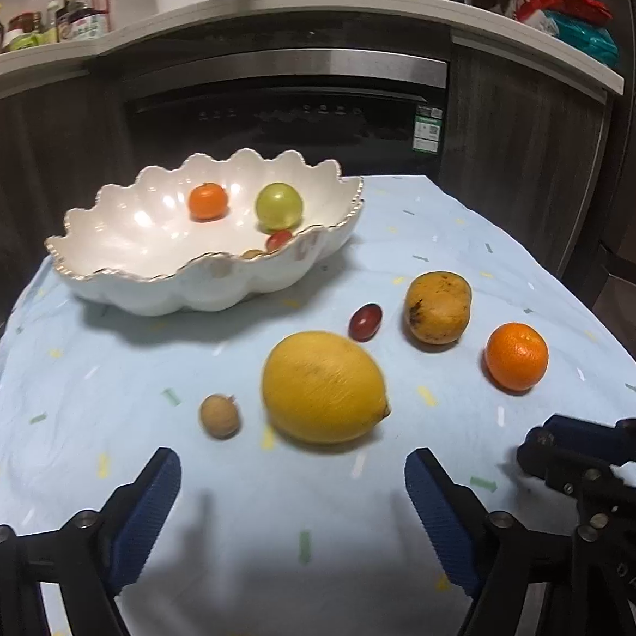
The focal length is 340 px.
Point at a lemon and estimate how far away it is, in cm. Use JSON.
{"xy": [323, 387], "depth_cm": 14.1}
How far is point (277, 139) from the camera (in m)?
0.491
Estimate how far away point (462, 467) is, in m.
0.153
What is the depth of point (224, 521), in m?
0.141
